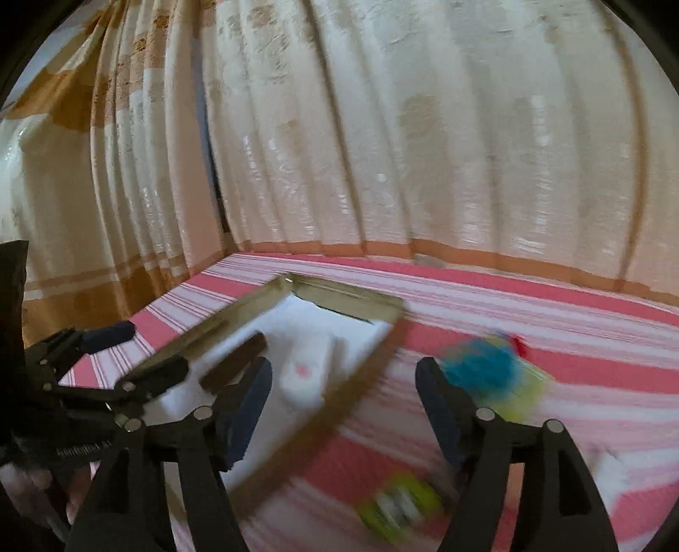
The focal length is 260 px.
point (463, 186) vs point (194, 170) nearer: Point (463, 186).
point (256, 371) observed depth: 10.0 cm.
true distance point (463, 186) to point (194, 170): 58.8 cm.
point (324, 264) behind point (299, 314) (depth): 16.2 cm.
